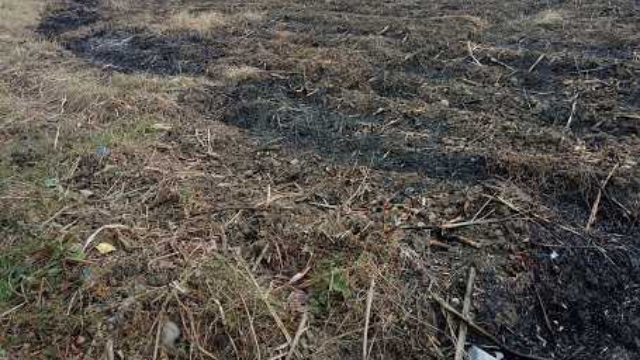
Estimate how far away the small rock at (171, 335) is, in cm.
272.3
